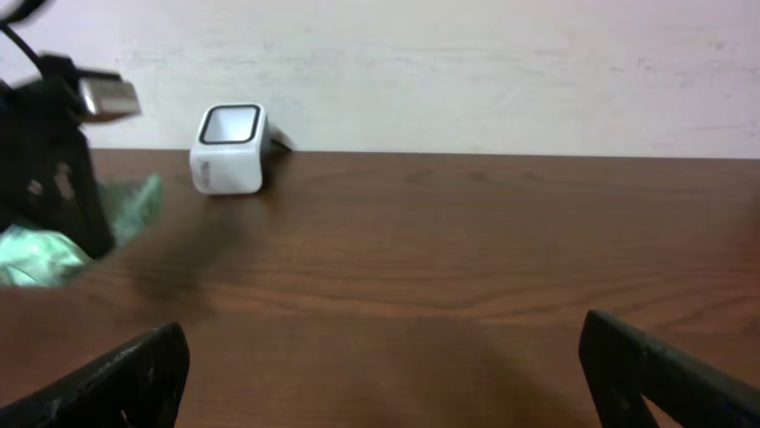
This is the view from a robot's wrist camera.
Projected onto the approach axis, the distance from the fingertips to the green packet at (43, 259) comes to 120mm.
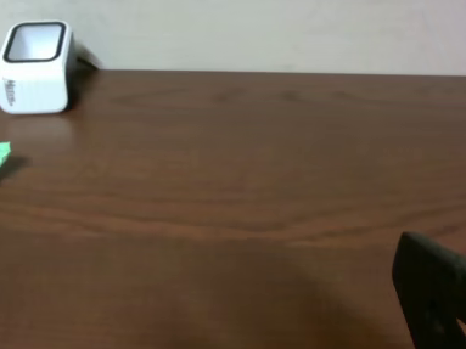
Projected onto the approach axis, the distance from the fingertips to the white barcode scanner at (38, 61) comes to 398mm.
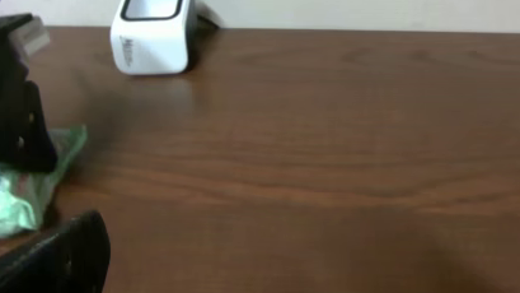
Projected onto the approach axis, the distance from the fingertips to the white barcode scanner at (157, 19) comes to 400mm.
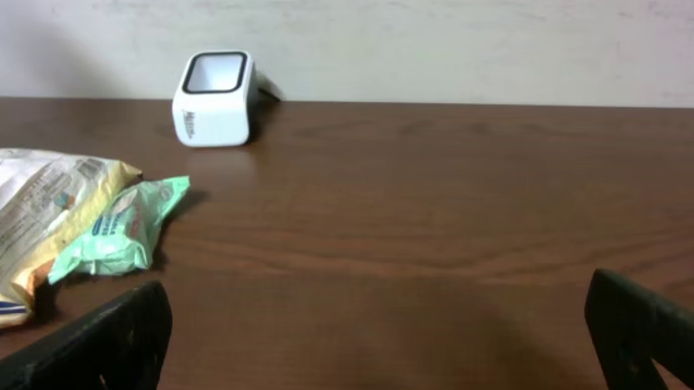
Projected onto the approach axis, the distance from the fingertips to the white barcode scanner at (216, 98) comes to 386mm.
